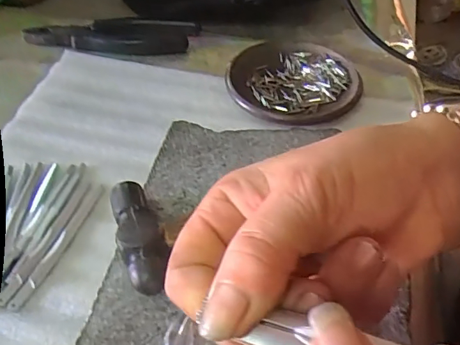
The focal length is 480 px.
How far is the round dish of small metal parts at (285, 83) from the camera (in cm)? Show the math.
Edges: (224, 82), (362, 85)
True span across the line of sight ≈ 12.2 cm
Span in pixels = sqrt((362 - 224)^2 + (85 - 82)^2) = 138 px
Depth = focal length * true span / span in pixels = 480 * 12.2 / 138 = 42.4 cm
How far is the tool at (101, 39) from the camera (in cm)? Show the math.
Edges: (22, 33), (199, 33)
True span across the line of sight ≈ 17.5 cm
Span in pixels = 199 - 22 = 177 px
Depth = focal length * true span / span in pixels = 480 * 17.5 / 177 = 47.5 cm
